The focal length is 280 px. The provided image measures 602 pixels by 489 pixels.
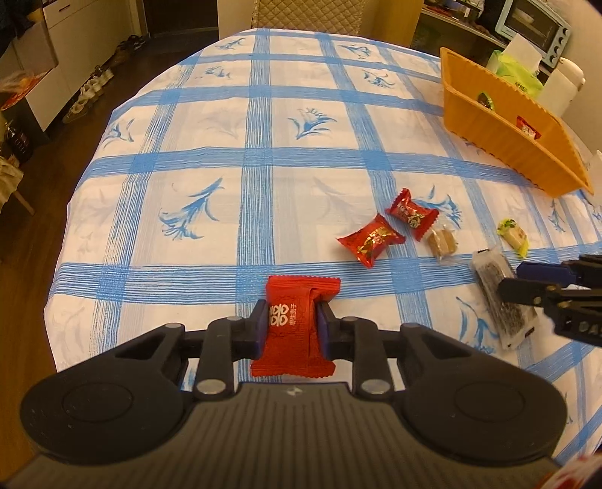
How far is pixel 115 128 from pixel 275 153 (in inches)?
7.91

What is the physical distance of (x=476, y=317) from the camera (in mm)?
187

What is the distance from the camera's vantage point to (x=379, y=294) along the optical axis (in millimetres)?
193

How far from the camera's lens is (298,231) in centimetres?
21.3

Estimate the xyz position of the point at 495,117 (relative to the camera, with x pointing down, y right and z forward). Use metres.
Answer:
(-0.136, 0.228, 0.235)

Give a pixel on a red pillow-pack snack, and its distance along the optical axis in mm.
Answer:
(295, 327), 141 mm

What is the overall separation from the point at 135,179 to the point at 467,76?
514 millimetres

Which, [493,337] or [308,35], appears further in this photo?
[308,35]

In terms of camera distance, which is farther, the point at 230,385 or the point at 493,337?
the point at 493,337

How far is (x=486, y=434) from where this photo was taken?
3.6 cm

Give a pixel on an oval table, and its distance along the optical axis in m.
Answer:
(263, 158), 0.249 m

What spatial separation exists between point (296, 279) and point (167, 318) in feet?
0.30

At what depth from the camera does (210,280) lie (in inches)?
7.41

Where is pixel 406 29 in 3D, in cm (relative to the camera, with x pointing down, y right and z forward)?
(-76.3, 41.3, 75.1)

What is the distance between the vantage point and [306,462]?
38 mm

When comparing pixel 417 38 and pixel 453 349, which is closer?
pixel 453 349

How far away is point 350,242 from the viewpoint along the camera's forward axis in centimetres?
20.0

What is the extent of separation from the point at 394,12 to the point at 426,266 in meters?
1.14

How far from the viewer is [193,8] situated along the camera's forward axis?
1952 mm
